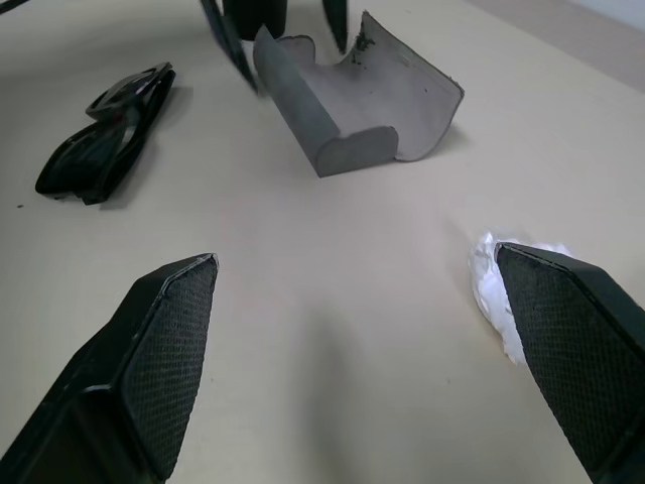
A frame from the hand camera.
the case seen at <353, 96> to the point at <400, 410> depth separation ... 16.9 centimeters.
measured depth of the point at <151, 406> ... 6.3 centimeters.
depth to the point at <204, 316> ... 9.0 centimeters.
